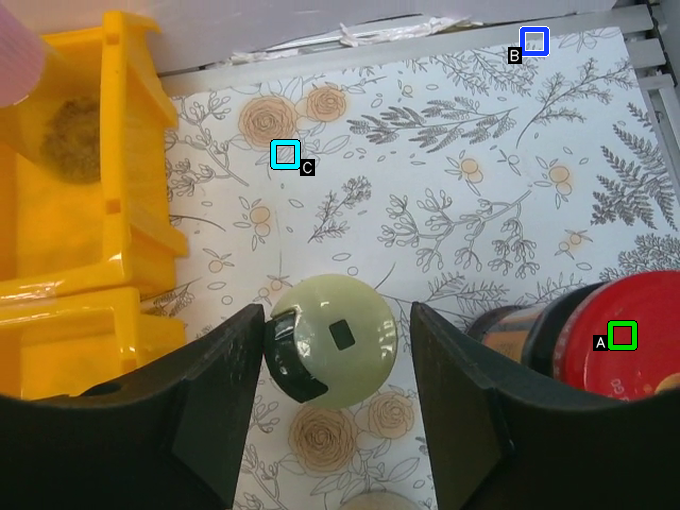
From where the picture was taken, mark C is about 27.4 centimetres away.
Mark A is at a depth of 11.6 centimetres.
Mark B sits 28.7 centimetres from the camera.
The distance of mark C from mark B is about 19.1 centimetres.
